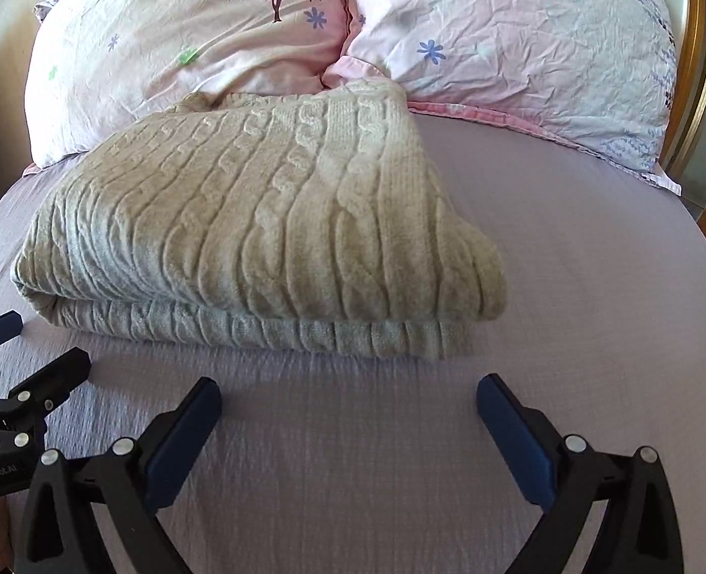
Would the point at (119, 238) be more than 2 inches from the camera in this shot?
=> Yes.
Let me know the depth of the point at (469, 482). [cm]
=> Maybe 9.1 centimeters.
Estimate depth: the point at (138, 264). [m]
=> Estimated at 0.080 meters.
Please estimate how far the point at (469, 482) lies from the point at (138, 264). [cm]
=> Estimated: 13.5 centimeters.
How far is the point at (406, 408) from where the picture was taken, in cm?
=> It's roughly 10.9 centimeters from the lens.
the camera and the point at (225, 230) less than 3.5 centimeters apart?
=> No.
